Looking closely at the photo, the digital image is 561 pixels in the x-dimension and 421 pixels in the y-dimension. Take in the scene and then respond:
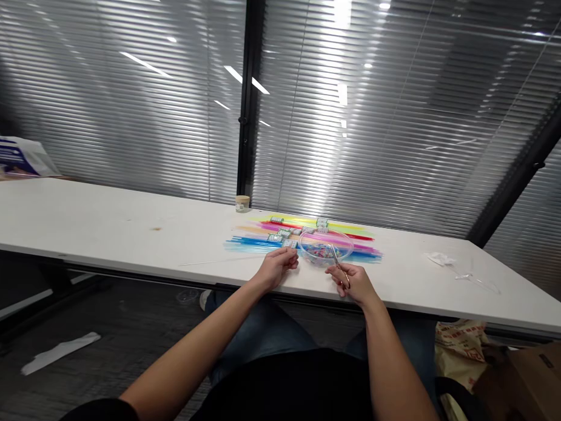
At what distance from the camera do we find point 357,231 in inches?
26.06

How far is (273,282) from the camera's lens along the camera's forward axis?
0.379 meters

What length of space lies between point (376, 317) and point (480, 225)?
88.0 centimetres

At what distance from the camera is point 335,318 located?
1.043 meters

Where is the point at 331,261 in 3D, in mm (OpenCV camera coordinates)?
(123, 166, 449)

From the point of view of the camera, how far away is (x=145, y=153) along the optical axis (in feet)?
3.376

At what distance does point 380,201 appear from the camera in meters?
0.805

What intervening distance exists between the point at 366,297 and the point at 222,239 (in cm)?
42.8

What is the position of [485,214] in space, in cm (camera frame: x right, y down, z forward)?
(93.7, 2.4, 68.8)

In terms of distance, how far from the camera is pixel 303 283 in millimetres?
413

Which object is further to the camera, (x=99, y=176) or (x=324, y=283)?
(x=99, y=176)

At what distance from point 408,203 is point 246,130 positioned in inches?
31.54

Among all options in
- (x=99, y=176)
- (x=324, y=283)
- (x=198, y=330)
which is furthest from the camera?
(x=99, y=176)

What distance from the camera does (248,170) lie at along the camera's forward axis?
2.954ft

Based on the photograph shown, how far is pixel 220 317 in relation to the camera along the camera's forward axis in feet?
1.103

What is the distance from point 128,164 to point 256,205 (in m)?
0.645

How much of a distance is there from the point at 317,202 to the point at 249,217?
1.118 ft

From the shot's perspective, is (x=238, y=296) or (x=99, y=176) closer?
(x=238, y=296)

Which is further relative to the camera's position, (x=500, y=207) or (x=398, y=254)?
(x=500, y=207)

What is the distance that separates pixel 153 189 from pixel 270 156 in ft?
2.097

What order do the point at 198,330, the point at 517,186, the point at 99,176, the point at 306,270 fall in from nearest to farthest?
the point at 198,330 → the point at 306,270 → the point at 517,186 → the point at 99,176

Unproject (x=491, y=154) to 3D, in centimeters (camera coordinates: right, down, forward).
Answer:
(83.1, -29.8, 58.5)

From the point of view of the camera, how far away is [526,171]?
545 mm
